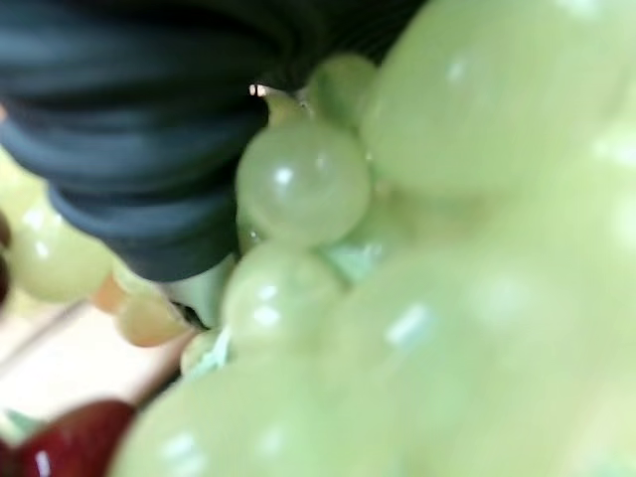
the spot at <398, 257> camera range ... 69 millimeters.
the spot at <197, 252> camera distance ... 62 millimeters.
depth at the spot at <590, 212> ... 61 millimeters.
camera range to the spot at <555, 150> ... 60 millimeters.
sensor-to-spot at <263, 227> distance ... 63 millimeters.
the spot at <206, 290> depth ... 69 millimeters.
